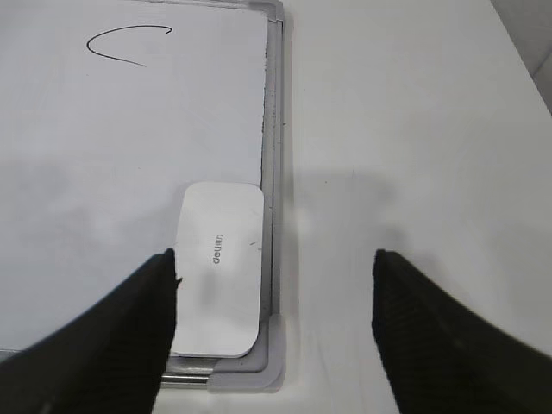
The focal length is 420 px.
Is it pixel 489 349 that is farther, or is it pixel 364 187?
pixel 364 187

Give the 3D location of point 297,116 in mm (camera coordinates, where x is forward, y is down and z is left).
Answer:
(434, -76, -20)

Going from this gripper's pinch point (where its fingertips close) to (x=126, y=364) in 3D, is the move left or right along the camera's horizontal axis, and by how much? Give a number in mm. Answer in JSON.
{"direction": "left", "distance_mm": 28}

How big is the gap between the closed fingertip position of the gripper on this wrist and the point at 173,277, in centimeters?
2.8

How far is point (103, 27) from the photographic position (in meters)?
0.49

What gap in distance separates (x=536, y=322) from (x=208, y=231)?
0.26 metres

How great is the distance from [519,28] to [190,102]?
1.533 ft

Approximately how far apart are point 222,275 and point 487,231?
0.780 ft

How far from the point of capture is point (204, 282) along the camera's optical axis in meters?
0.29

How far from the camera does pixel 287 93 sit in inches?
17.81

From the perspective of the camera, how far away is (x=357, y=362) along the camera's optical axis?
30.3 cm

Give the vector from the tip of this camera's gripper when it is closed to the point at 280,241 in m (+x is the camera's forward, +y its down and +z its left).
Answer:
(0.228, 0.017, -0.003)

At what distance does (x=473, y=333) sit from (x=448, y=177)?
1.152ft

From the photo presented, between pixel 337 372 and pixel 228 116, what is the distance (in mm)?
253

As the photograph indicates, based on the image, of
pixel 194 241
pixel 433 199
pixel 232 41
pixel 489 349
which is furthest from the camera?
pixel 232 41

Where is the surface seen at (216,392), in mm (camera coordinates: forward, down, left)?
(283, 134, 41)

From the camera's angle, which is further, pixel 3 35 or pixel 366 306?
pixel 3 35

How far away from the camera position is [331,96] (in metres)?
0.46

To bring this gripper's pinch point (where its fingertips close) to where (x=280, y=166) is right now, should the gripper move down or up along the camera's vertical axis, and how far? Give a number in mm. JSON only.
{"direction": "up", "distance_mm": 48}

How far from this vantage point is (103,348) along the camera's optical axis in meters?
0.07

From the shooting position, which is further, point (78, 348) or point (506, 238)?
point (506, 238)

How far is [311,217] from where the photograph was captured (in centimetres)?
36.7

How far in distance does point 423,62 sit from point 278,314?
0.35 metres

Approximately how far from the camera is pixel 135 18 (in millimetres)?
500

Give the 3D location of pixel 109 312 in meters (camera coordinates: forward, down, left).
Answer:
(0.085, 0.024, 0.034)

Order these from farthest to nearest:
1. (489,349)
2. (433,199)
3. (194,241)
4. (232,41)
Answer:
(232,41) > (433,199) > (194,241) > (489,349)

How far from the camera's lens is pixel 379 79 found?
477mm
